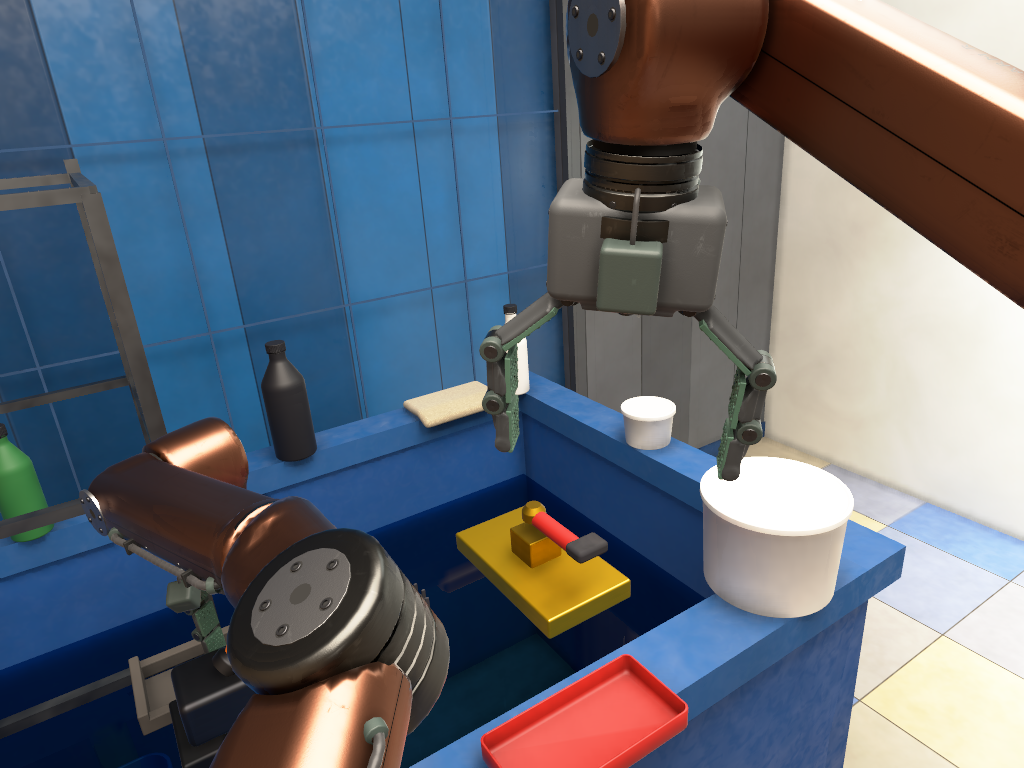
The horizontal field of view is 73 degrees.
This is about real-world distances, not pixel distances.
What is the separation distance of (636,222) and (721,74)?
0.080m

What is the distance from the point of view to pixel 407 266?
86.72 inches

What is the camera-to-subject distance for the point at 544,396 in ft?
5.728

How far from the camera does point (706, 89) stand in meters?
0.340

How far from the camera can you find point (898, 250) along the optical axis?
2.593 meters

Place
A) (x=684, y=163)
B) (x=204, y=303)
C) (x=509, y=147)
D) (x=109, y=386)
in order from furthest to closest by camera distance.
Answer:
(x=509, y=147), (x=204, y=303), (x=109, y=386), (x=684, y=163)

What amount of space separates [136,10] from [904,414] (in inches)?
113.12

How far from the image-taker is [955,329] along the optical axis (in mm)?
2492

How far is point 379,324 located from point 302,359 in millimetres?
266

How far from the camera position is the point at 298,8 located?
1830mm

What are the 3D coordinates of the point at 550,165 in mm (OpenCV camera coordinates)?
(134, -758, 2388)

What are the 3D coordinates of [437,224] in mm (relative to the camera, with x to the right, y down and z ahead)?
(-240, -514, 2219)

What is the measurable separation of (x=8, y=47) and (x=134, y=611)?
127.6cm

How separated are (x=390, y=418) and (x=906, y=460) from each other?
219.5 cm

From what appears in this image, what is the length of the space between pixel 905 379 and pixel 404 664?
2.818 m

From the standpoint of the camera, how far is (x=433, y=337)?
7.629 feet

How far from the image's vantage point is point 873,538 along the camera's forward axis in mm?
1105

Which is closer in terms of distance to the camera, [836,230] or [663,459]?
[663,459]

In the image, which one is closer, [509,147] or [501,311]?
[509,147]

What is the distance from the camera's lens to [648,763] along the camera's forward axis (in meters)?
0.907

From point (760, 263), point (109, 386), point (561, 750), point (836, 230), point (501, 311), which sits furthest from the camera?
point (760, 263)

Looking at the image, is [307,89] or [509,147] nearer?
[307,89]

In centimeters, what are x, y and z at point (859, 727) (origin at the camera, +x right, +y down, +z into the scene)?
(90.9, 89.9, 180.1)
